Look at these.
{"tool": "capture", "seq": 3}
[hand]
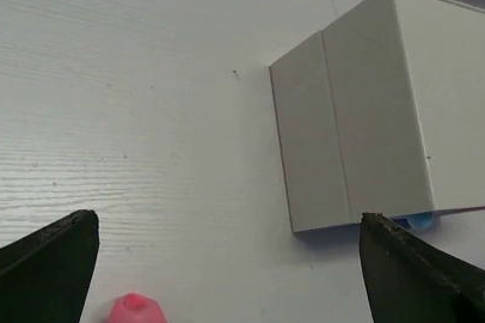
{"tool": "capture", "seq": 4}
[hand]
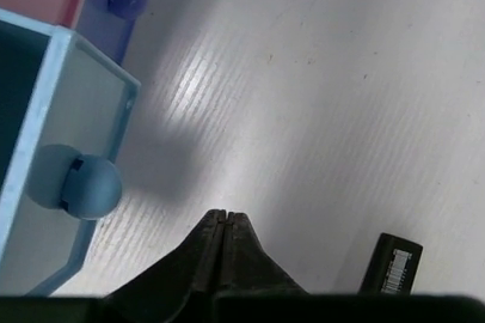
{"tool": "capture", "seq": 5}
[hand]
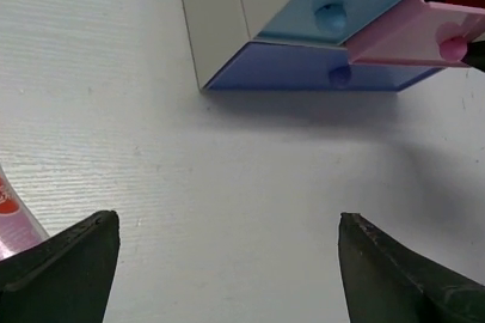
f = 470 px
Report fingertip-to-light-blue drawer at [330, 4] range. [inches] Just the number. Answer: 7.1
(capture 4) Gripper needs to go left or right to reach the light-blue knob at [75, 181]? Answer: left
